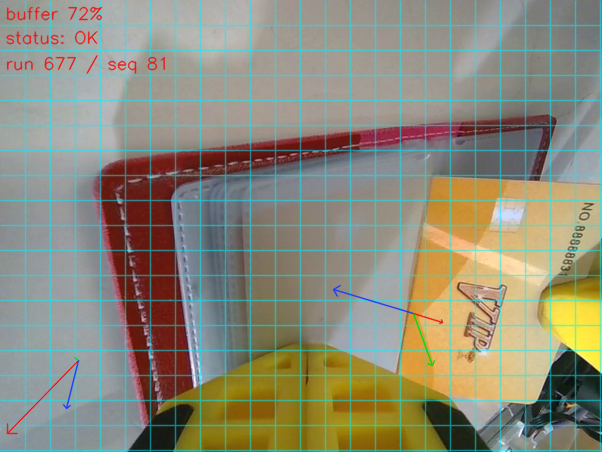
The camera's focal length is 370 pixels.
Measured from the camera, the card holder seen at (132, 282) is 0.065m away.
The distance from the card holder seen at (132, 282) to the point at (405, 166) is 0.066m.
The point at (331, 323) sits 0.095m from the camera.
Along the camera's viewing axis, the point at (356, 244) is 0.090m out.
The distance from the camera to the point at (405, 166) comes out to 0.091m.
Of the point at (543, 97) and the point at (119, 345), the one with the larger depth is the point at (543, 97).
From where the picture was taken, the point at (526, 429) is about 0.365m away.
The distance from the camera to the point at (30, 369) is 0.065m.
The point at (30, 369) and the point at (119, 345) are 0.015m apart.
